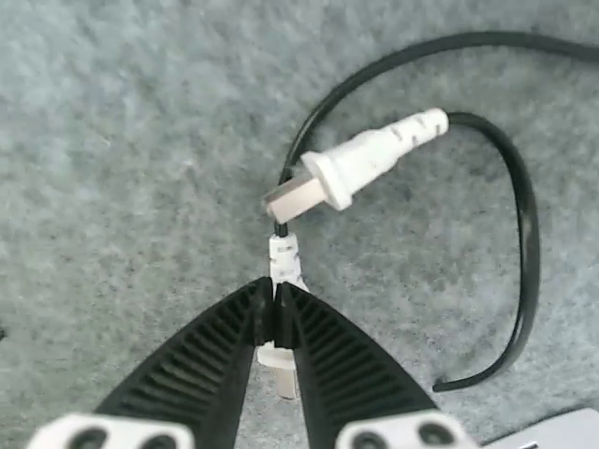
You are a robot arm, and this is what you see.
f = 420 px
The small white plug @ (284, 258) lies at a distance from the spot at pixel (230, 223) of about 0.020 metres.
Of the spot at pixel (230, 223) and the spot at pixel (169, 40), the shallower in depth is the spot at pixel (169, 40).
The distance from the spot at pixel (191, 40) to the spot at pixel (122, 50) is 0.018 metres.
The spot at pixel (217, 181) has a depth from the camera of 0.126 metres.
The distance from the camera to the spot at pixel (460, 125) is 0.122 metres.
The distance from the camera to the spot at pixel (191, 40) is 0.111 metres.
The distance between the camera and the small white plug @ (284, 258) comes out to 0.134 metres.
In camera coordinates, the spot at pixel (122, 50) has a depth of 0.111 metres.
